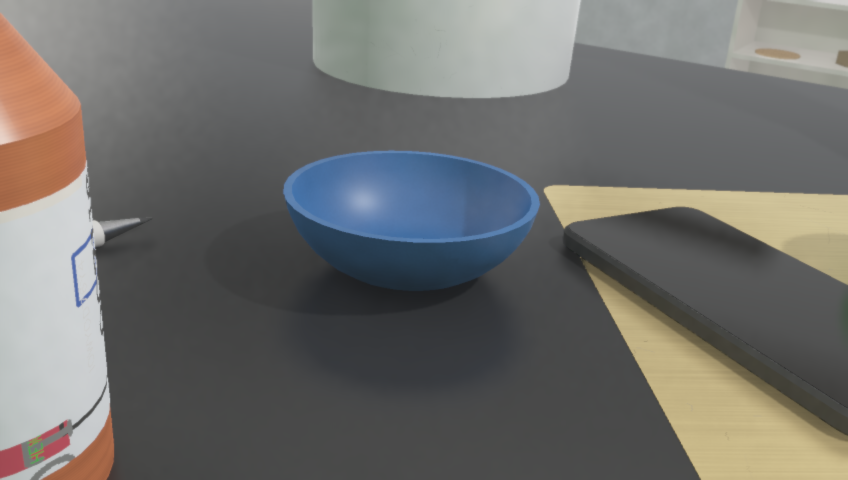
### Say whether the bowl at 410,211 is located less than 20 inches from the camera that shot this.
yes

### please estimate depth for the spot at 526,243
(Unit: inches) Roughly is fine.
15

### Answer this for the image: the spot at 363,346 closer to the camera than the spot at 563,65?
yes

### Hey, which is nearer the camera, the spot at 108,341 or the spot at 29,85?
spot at 29,85

### Is distance camera to the spot at 80,186 smaller than 14 inches?
yes

### how far is it the bowl at 410,211 to the spot at 361,270
(Unit: inches) Roughly is fine.
3

### Find the distance between the spot at 363,346 and the spot at 526,243. (Unit: inches) Roughly is fine.
4

### Compute the depth of the spot at 361,270 in camera coordinates. (Unit: inches) Roughly is fine.
12

